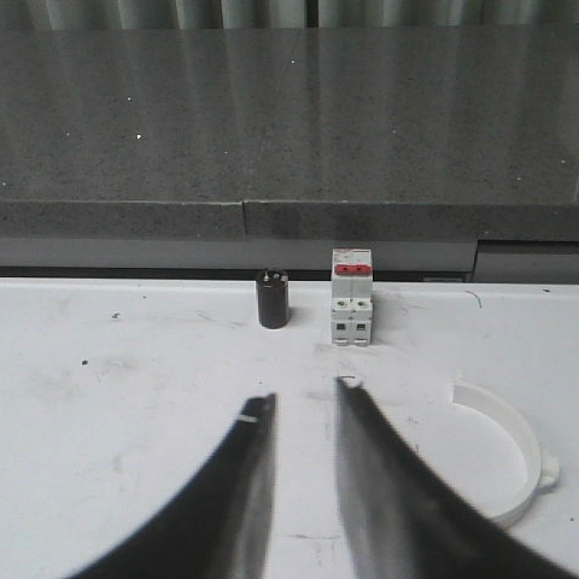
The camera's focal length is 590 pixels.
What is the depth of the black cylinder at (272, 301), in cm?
57.0
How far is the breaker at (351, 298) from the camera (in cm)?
52.7
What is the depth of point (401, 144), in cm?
64.2
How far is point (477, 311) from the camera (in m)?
0.563
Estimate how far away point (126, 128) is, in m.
0.705
